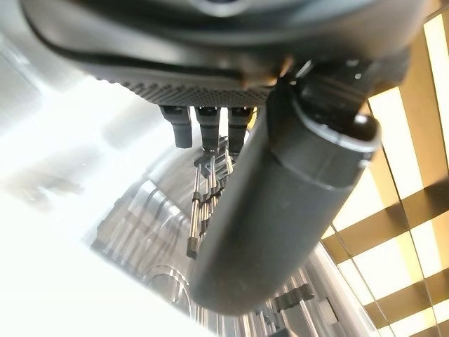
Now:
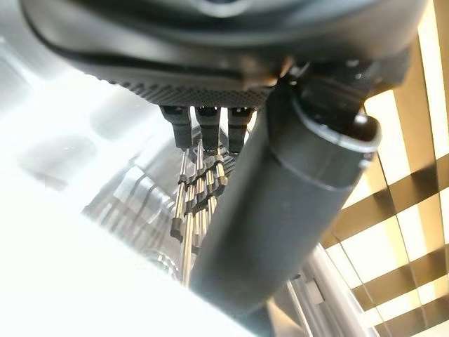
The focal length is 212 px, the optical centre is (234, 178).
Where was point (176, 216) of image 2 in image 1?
[192, 235]
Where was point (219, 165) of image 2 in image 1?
hidden
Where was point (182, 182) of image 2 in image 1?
[196, 200]
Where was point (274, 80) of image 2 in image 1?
on the gripper
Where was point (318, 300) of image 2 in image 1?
[331, 320]
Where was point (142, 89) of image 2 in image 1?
on the gripper
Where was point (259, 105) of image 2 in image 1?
on the gripper
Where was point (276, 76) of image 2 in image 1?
on the gripper
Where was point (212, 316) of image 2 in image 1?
out of view
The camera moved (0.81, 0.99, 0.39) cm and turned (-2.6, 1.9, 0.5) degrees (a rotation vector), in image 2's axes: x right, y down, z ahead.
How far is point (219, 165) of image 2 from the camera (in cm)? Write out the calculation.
Same point in image 1: hidden, so can't triangulate
Depth by eye ≈ 25.6 cm
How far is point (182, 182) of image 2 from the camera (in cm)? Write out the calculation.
Same point in image 1: (196, 200)
Lens distortion: small
Corrected for the turn = (196, 200) rotated by (2.6, -1.9, -0.5) degrees = (189, 191)
Disparity in y = 191 - 182 = 9 px, too small to triangulate
Depth by eye ≈ 27.8 cm
